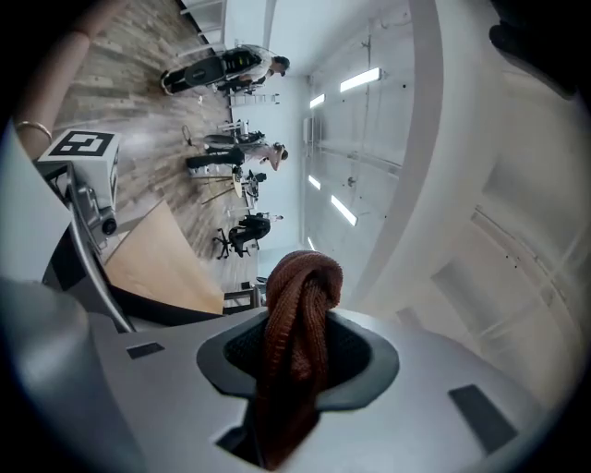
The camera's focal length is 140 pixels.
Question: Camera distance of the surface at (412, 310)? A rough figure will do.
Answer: 235cm.

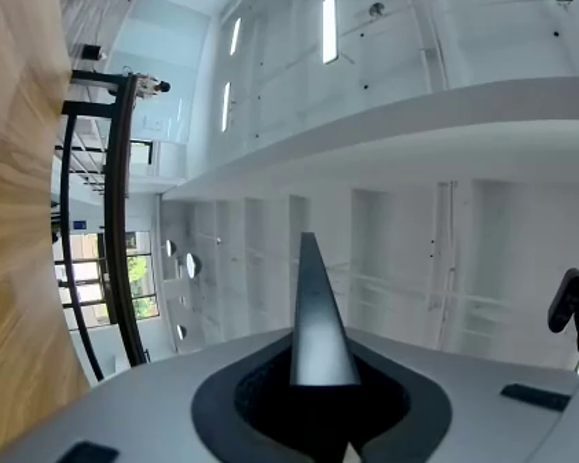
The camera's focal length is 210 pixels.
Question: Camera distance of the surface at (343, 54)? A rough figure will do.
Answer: 292cm.

